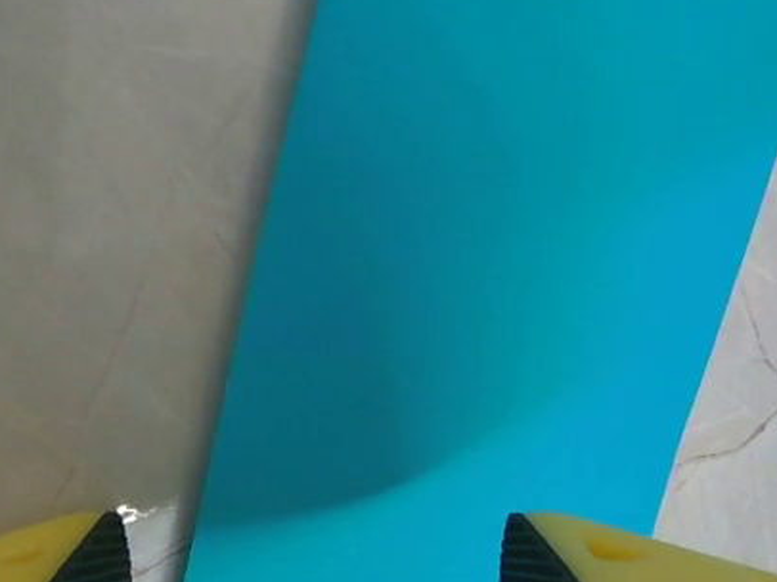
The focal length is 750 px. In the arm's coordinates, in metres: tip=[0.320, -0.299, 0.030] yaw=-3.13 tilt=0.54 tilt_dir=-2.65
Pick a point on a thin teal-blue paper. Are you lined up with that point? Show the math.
Thin teal-blue paper: pixel (571, 6)
Spot straight below the gripper: (275, 511)
Error right in the image: about 0.046 m
Error up in the image: about 0.066 m
Image right, in the arm's axes = (cos(yaw), sin(yaw)) = (cos(-3.13), sin(-3.13)) = (-1.000, -0.012)
Image up, in the arm's axes = (-sin(yaw), cos(yaw)) = (0.012, -1.000)
Move = error right * image right + error up * image up = 0.046 * (-1.000, -0.012) + 0.066 * (0.012, -1.000) = (-0.045, -0.067) m
New position = tip + move = (0.320, -0.299) + (-0.045, -0.067) = (0.275, -0.366) m
Length of the move = sqrt((-0.045)^2 + (-0.067)^2) = 0.081 m
Lined up (within 0.02 m)? 0.081 >= 0.02, so no
